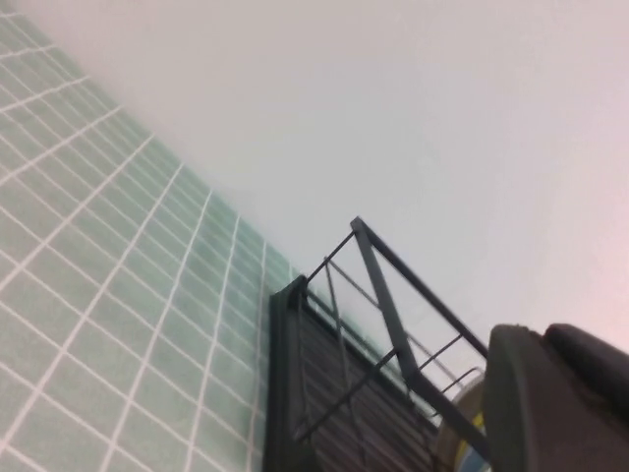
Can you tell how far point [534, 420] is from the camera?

~7.8 cm.

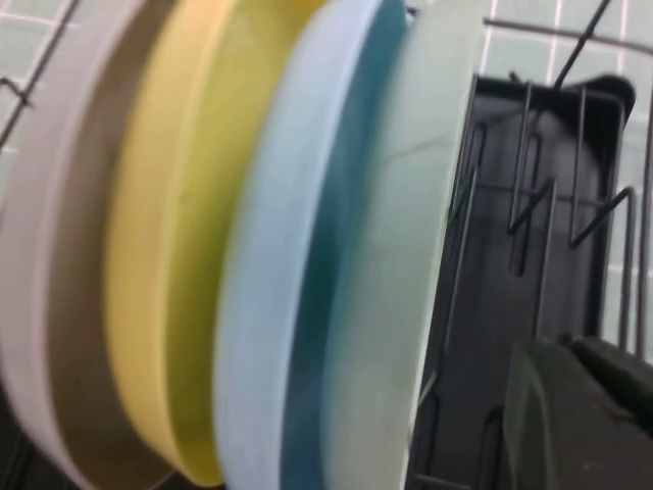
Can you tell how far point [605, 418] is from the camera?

~8.3 cm.

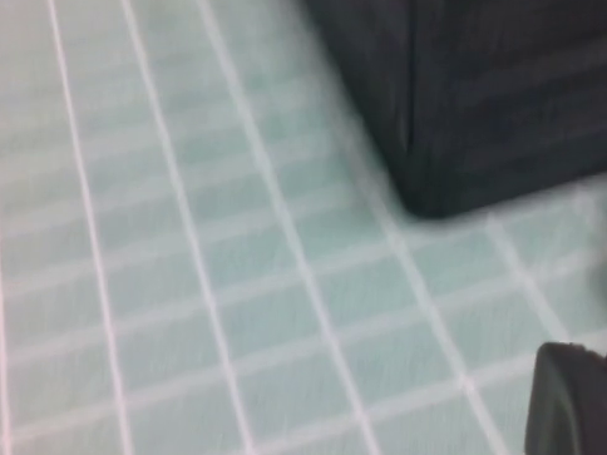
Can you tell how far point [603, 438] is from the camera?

~8.4 cm.

